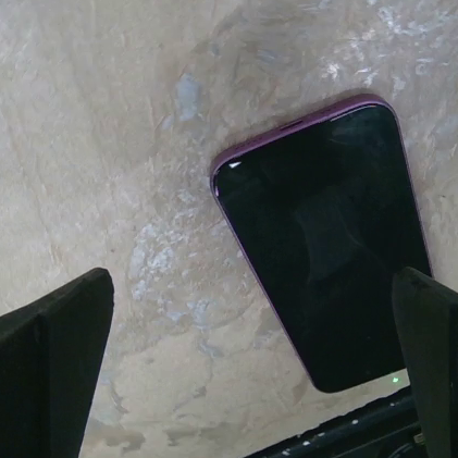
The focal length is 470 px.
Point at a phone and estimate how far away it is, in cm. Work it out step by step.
Location: (311, 185)
Edges: (259, 281), (417, 215)
Size in the image = √((417 - 259)² + (281 - 215)²) = 171 px
True size ≈ 6.9 cm
Distance from the camera = focal length · true size / size in the image = 470 · 6.9 / 171 = 19.0 cm
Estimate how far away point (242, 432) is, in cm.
27.6
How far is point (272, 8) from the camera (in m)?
0.146
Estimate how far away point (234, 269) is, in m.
0.204
